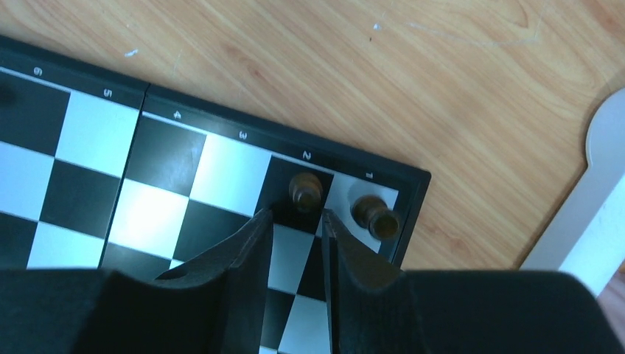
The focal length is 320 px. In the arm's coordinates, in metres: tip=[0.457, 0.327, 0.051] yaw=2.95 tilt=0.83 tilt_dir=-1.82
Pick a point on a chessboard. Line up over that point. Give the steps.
Chessboard: at (141, 169)
Spot straight below the gripper: (296, 215)
Error right in the picture ≈ -0.073 m
Error up in the picture ≈ 0.023 m
Picture right, in the arm's axes = (cos(yaw), sin(yaw)) = (cos(2.95), sin(2.95)) = (-0.982, 0.190)
Picture up, in the arm's axes = (-sin(yaw), cos(yaw)) = (-0.190, -0.982)
Move = error right * picture right + error up * picture up = -0.073 * (-0.982, 0.190) + 0.023 * (-0.190, -0.982) = (0.067, -0.036) m
Target = tip + move = (0.457, 0.327) + (0.067, -0.036) = (0.524, 0.291) m
Length of the move = sqrt(0.067^2 + (-0.036)^2) = 0.076 m
Lined up before moving (within 0.02 m)? 0.076 >= 0.02, so no
